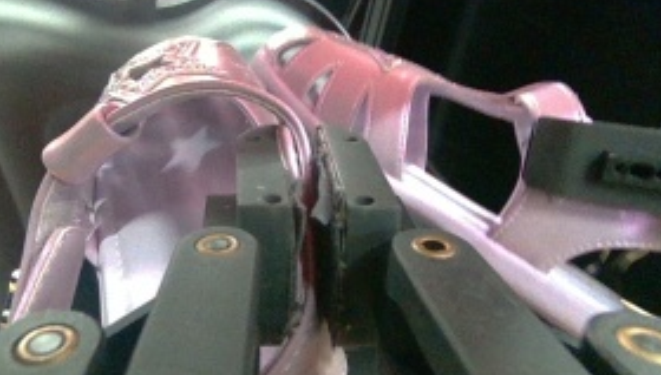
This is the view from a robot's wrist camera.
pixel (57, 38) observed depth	21.5 cm
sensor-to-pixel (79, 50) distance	21.8 cm
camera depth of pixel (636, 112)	115.7 cm
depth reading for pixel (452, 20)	139.9 cm
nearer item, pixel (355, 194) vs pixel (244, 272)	pixel (244, 272)
